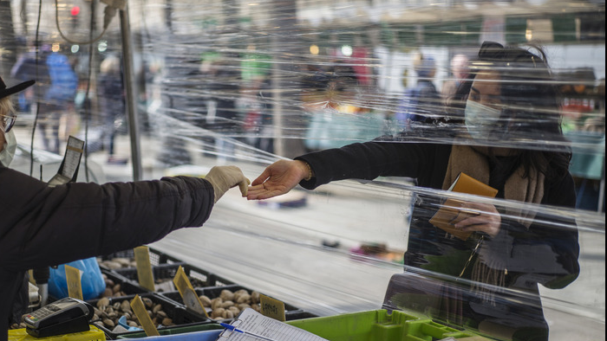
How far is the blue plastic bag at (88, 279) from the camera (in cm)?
298.2
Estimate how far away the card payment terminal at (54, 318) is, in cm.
212.9
